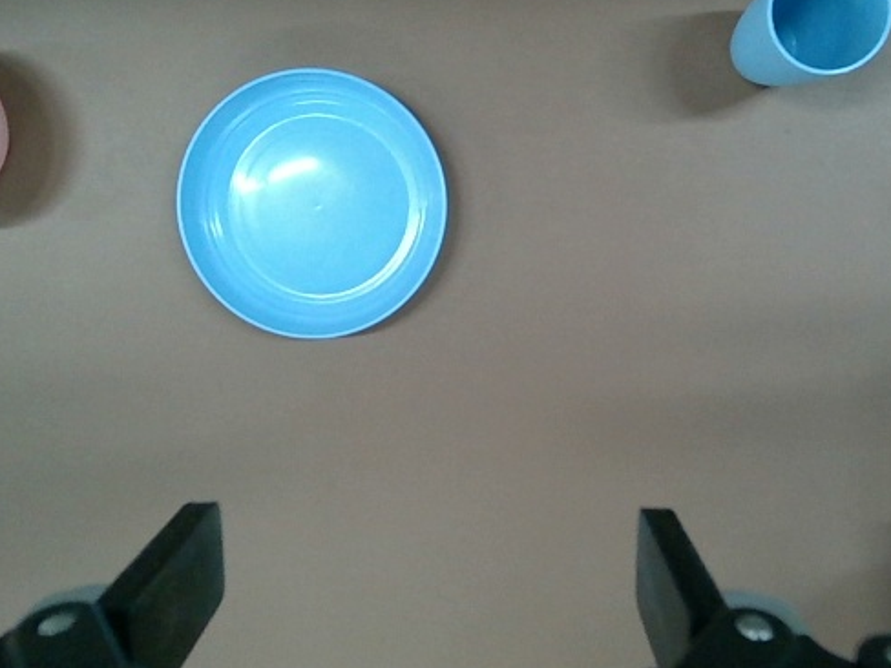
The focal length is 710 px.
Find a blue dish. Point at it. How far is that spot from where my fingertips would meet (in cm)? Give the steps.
Where the fingertips would meet: pixel (436, 524), depth ≈ 16.4 cm
Blue dish: pixel (309, 181), depth ≈ 53.5 cm
Ahead = object depth - fingertip depth = 53.5 - 16.4 = 37.1 cm
Right of the fingertips ≈ -12.1 cm
Down from the fingertips ≈ -12.5 cm
Distance = sqrt(ahead^2 + right^2 + down^2) = sqrt(37.1^2 + (-12.1)^2 + (-12.5)^2) = 41.0 cm
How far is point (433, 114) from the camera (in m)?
0.538
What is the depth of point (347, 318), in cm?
53.6
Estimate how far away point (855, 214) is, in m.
0.542
